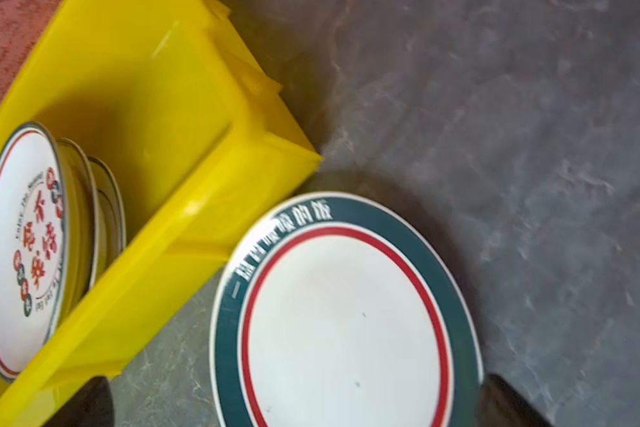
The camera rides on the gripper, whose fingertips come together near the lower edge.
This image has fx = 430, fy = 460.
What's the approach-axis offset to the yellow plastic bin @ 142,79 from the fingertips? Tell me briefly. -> About 35.4cm.
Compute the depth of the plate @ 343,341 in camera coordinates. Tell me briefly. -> About 26.4cm from the camera.
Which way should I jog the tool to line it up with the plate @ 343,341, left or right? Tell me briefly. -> right
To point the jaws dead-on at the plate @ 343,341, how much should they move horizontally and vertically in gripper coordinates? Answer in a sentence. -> Move 3.3cm to the right and 12.2cm down.
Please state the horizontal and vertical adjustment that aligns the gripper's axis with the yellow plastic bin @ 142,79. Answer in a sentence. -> You'd move 14.7cm to the left and 3.6cm down.
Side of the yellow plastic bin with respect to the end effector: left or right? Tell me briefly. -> Hmm, left.
